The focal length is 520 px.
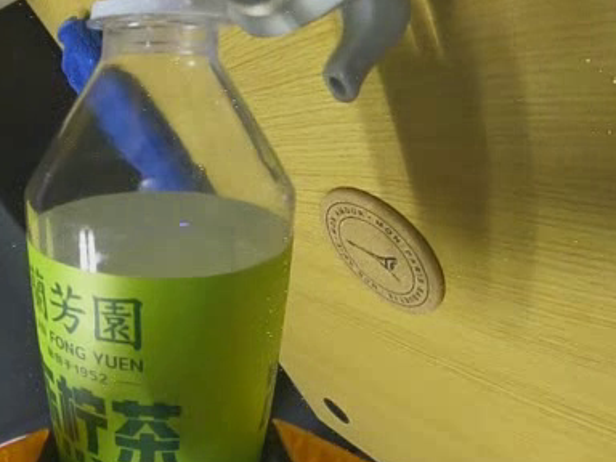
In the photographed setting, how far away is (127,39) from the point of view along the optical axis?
0.093 metres

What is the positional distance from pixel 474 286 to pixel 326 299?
0.217 m

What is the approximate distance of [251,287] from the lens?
9.7cm

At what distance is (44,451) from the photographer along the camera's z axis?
0.109 m

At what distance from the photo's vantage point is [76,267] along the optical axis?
0.277ft

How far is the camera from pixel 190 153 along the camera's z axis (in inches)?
3.64

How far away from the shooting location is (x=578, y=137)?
161 mm

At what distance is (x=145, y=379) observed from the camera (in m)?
0.090

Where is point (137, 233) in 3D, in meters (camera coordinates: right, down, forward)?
(-0.030, 0.001, 0.086)

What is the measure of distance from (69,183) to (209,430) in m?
0.065

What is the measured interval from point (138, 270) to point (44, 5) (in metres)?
0.544

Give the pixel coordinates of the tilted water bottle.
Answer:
(159, 310)

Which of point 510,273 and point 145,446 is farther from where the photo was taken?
point 510,273

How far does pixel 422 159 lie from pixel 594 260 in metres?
0.096

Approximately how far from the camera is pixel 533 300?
24.3 cm

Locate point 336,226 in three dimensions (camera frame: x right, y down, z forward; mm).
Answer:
(20, -3, 353)

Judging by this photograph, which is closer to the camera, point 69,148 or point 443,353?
point 69,148

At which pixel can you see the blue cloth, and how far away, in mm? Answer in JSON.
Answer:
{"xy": [125, 109], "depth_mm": 91}

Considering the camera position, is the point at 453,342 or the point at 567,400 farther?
the point at 453,342
